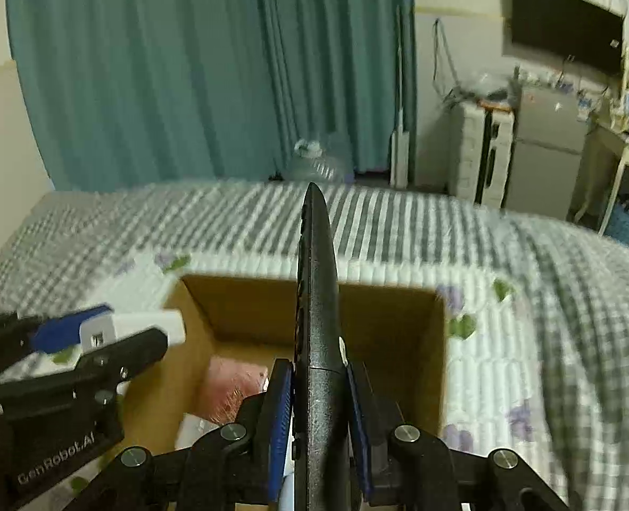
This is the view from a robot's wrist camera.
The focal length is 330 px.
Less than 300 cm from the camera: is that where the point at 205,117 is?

Yes.

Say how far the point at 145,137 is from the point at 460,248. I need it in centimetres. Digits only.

122.1

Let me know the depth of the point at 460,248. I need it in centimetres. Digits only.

38.4

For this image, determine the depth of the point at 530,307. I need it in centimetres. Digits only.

29.3

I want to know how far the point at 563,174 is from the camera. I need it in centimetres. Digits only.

130.2

